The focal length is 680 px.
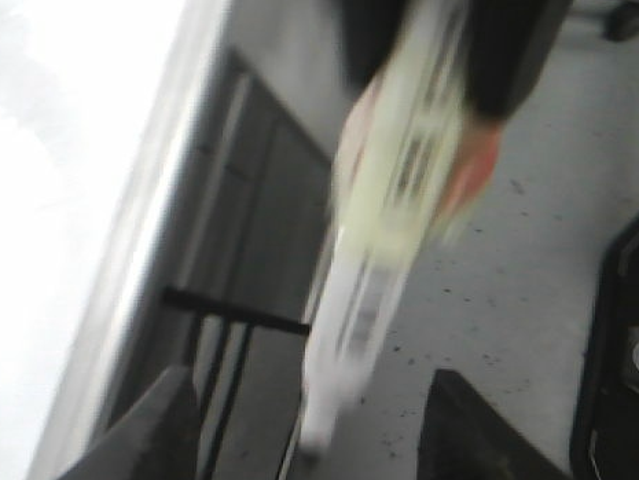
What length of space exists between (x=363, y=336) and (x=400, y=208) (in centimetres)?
2.6

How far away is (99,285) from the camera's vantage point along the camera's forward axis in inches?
10.96

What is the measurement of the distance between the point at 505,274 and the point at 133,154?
83.6 centimetres

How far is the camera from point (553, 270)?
101.5 cm

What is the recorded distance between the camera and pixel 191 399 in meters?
0.109

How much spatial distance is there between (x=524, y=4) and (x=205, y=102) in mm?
225

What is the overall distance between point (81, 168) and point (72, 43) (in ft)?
0.163

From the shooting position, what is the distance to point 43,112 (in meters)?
0.264

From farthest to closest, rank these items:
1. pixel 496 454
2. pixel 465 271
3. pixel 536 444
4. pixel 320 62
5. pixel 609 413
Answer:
1. pixel 465 271
2. pixel 536 444
3. pixel 609 413
4. pixel 320 62
5. pixel 496 454

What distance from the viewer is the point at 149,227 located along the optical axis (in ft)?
0.928

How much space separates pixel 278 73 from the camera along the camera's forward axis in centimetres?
44.6

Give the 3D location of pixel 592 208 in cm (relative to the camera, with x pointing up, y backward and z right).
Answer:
(4.7, -102.2, 40.8)

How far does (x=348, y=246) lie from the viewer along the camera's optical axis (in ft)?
0.389

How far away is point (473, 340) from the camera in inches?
40.31

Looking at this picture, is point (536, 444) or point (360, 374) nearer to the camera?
point (360, 374)

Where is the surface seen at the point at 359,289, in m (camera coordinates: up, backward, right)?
(-0.009, -0.120, 0.007)

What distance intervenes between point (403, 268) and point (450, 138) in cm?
2.5

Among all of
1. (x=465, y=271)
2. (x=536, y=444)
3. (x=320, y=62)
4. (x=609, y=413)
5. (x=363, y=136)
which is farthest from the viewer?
(x=465, y=271)

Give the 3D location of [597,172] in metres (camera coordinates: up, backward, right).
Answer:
(0.102, -1.034, 0.419)

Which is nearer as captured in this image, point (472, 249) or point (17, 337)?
point (17, 337)

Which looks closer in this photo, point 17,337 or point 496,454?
point 496,454

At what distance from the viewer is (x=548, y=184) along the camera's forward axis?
1049 mm
